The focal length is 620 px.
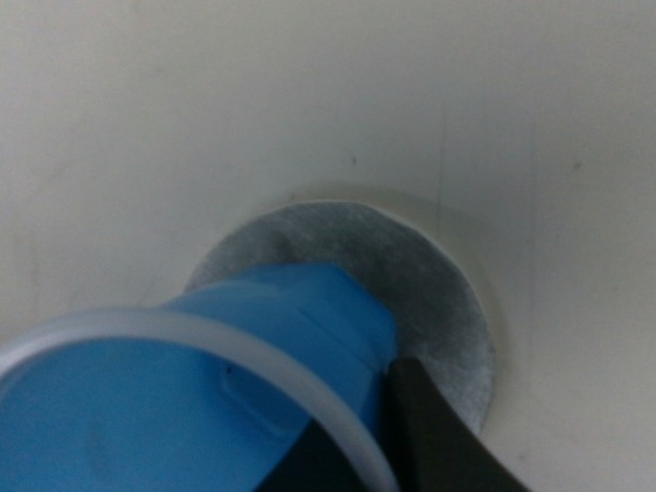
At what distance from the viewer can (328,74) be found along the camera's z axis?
16.2 centimetres

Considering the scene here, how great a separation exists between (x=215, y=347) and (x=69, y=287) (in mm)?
57

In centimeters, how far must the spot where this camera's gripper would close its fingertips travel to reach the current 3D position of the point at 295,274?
5.0

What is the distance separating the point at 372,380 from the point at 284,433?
51 millimetres

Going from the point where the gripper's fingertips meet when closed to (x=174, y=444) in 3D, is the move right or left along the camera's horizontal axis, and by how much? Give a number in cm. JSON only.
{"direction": "left", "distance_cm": 4.6}

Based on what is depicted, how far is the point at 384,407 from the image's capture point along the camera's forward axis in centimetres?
10.9

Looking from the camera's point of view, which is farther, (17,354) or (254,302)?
(17,354)

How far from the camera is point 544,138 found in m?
0.154

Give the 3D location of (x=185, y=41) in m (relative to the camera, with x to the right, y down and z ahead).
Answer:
(-0.038, -0.055, 0.167)

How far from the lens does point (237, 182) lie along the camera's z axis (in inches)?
6.57

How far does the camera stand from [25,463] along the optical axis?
14.4 cm

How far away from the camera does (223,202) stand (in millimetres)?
168

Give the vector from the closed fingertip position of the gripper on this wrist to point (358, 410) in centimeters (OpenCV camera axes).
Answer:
(-0.4, -0.7, -2.3)

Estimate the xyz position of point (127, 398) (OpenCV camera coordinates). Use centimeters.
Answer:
(-4.8, 3.7, 15.0)

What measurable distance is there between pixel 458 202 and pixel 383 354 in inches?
1.70

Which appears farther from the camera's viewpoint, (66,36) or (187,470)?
(66,36)

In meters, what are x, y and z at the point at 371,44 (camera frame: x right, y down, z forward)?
(0.011, -0.052, 0.160)

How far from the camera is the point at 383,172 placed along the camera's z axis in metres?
0.161

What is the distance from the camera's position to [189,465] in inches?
6.00

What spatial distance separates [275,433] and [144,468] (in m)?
0.033

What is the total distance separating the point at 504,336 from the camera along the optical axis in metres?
0.158

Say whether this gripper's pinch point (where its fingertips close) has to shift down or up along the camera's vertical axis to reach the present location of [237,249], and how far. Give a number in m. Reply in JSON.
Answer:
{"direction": "up", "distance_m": 0.032}

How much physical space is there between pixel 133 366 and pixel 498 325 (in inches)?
3.62

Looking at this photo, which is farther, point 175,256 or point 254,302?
point 175,256

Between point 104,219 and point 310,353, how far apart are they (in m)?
0.075
